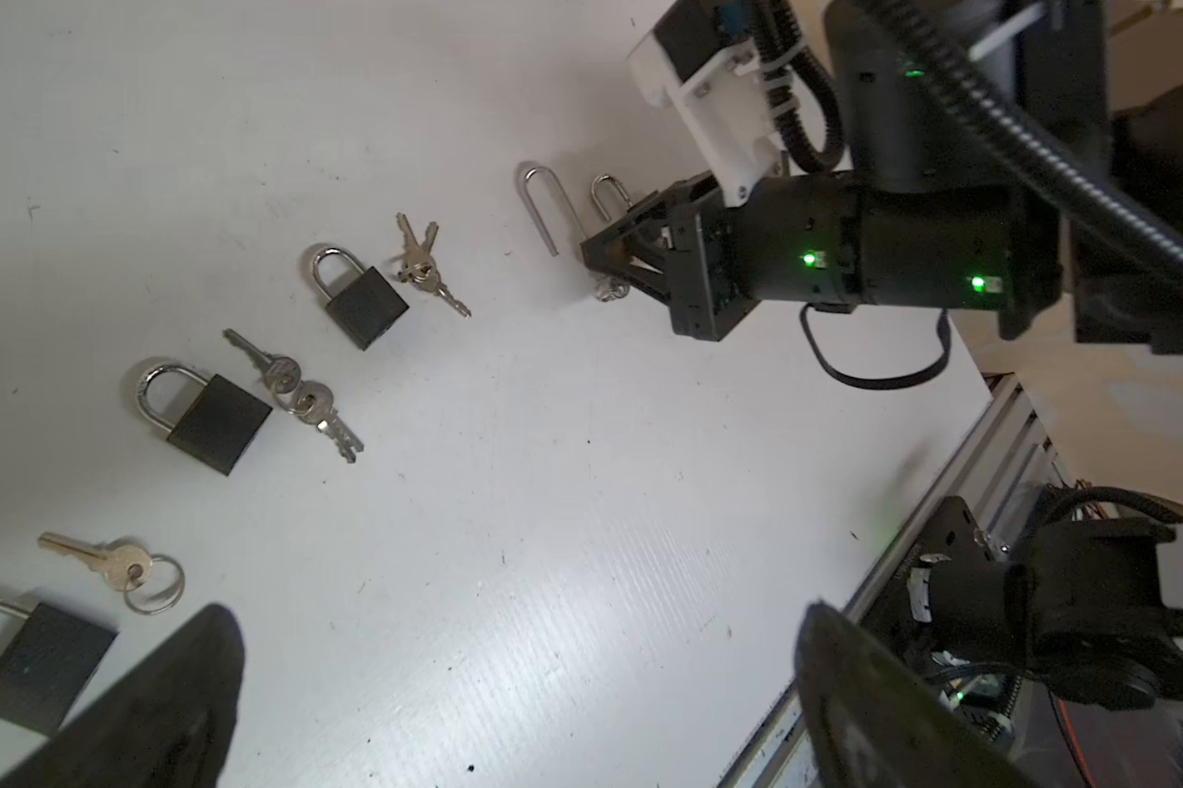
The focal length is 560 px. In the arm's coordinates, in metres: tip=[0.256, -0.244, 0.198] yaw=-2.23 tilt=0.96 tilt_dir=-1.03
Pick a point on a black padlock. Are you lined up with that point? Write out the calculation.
Black padlock: at (32, 686)
Going straight down, the gripper lands at: (322, 601)
Error right in the image ≈ -0.095 m
Error up in the image ≈ -0.021 m
Image right, in the arm's axes = (cos(yaw), sin(yaw)) = (cos(-2.23), sin(-2.23)) = (-0.612, -0.790)
Image up, in the arm's axes = (-sin(yaw), cos(yaw)) = (0.790, -0.612)
Move = error right × image right + error up × image up = -0.095 × (-0.612, -0.790) + (-0.021) × (0.790, -0.612) = (0.042, 0.088) m
New position = tip + move = (0.256, -0.244) + (0.042, 0.088) = (0.298, -0.156) m
Distance to move = √(0.042² + 0.088²) = 0.098 m
Lined up (within 0.02 m)? 0.098 ≥ 0.02, so no
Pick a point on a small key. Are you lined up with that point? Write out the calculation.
Small key: at (282, 370)
Going straight down, the gripper lands at: (322, 601)
Error right in the image ≈ -0.032 m
Error up in the image ≈ 0.093 m
Image right, in the arm's axes = (cos(yaw), sin(yaw)) = (cos(-2.23), sin(-2.23)) = (-0.612, -0.790)
Image up, in the arm's axes = (-sin(yaw), cos(yaw)) = (0.790, -0.612)
Move = error right × image right + error up × image up = -0.032 × (-0.612, -0.790) + 0.093 × (0.790, -0.612) = (0.093, -0.032) m
New position = tip + move = (0.256, -0.244) + (0.093, -0.032) = (0.349, -0.276) m
Distance to move = √(0.093² + (-0.032)²) = 0.098 m
Lined up (within 0.02 m)? 0.098 ≥ 0.02, so no
